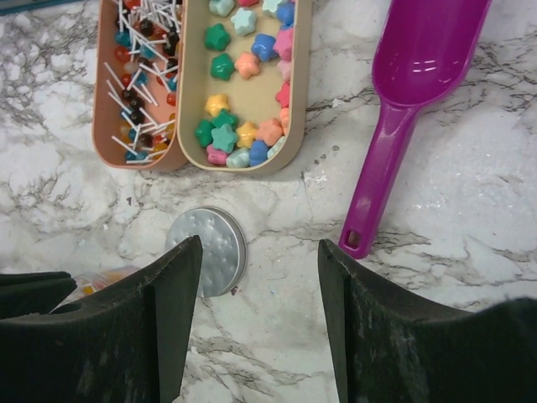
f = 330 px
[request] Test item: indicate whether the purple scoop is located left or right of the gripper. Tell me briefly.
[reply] It's right for the purple scoop.
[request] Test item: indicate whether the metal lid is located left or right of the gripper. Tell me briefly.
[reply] It's left for the metal lid.
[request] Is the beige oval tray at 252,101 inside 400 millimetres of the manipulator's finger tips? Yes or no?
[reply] Yes.
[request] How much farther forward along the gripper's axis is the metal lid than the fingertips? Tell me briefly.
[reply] 89 millimetres more.
